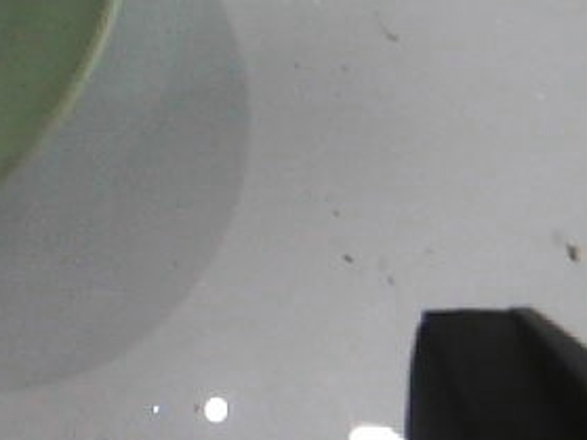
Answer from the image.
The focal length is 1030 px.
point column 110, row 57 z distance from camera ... 0.263 metres
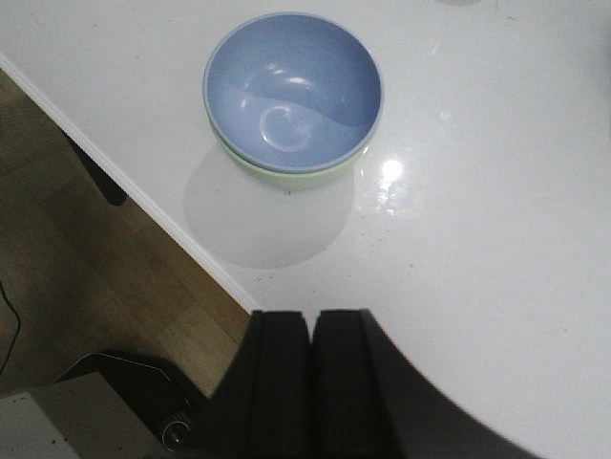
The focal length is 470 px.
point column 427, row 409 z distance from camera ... 0.079 metres
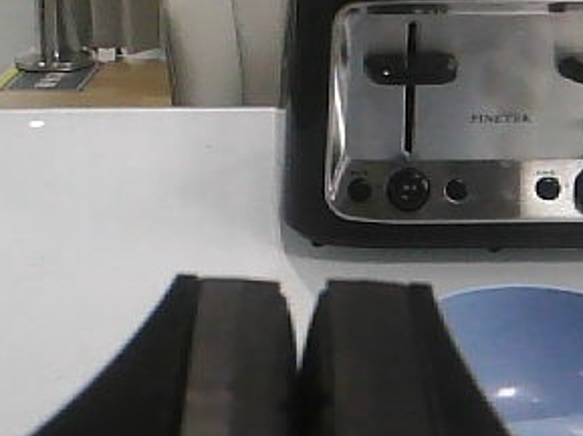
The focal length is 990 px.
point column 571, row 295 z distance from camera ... 0.464 metres
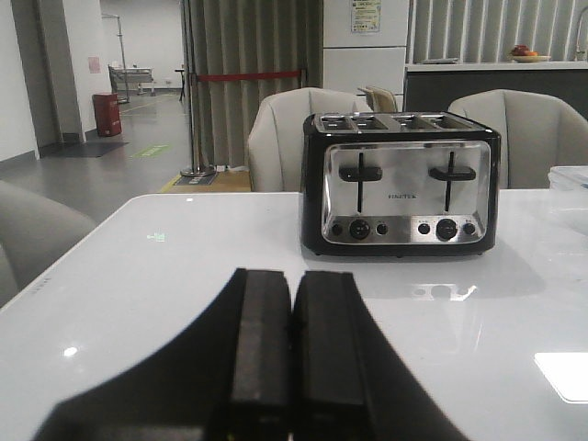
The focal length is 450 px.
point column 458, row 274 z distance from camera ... 0.582 metres
